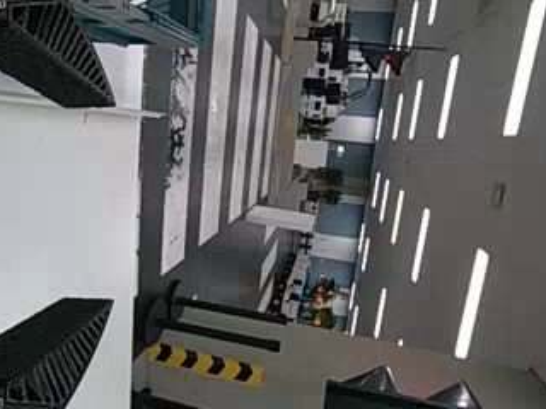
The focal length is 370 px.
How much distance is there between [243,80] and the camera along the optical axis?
3952mm

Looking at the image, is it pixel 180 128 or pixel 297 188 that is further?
pixel 297 188

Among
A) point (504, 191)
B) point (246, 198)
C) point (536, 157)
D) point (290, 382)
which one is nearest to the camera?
point (290, 382)

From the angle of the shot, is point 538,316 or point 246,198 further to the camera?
point 246,198

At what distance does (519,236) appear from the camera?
3.29 meters

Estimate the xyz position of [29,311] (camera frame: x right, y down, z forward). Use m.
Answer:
(-0.283, 0.125, 0.409)

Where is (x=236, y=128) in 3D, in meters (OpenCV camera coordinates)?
(-0.399, -0.815, 3.953)

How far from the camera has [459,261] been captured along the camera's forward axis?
456.0 centimetres

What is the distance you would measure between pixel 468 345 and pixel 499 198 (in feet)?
5.05

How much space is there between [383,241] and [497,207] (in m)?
6.40

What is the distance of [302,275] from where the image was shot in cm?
1141.2

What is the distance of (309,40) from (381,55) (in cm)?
123.0

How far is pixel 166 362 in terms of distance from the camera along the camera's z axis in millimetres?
2465

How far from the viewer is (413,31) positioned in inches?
370.23

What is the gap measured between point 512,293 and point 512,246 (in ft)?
1.36

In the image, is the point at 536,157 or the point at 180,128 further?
the point at 536,157

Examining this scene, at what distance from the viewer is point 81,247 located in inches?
19.13

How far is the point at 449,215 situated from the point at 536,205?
6.863 feet

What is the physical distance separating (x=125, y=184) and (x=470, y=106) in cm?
538.3

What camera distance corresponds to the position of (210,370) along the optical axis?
2.43 meters

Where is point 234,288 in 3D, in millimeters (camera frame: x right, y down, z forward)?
(-525, 1141, 4980)

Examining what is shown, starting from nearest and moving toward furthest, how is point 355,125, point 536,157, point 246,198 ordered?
point 536,157 < point 246,198 < point 355,125

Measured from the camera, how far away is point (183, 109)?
8.328 feet
